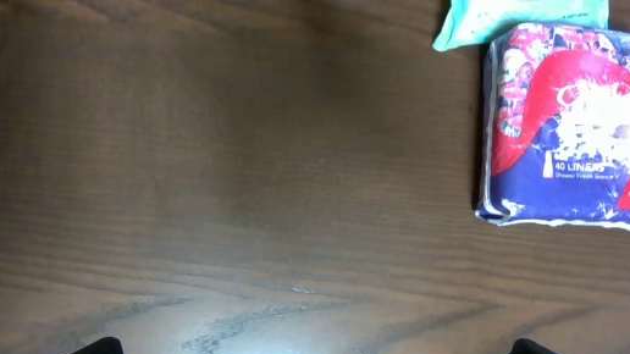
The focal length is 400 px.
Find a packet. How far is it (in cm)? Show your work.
Location: (589, 151)
Endpoints: (584, 225), (595, 31)
Size in the image = sqrt((595 - 584)^2 + (225 - 31)^2) = 194 px
True size: about 11.8 cm
Distance = focal length * true size / size in the image = 400 * 11.8 / 194 = 24.3 cm
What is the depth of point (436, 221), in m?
0.29
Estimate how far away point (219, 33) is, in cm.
27.0
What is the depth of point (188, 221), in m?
0.27
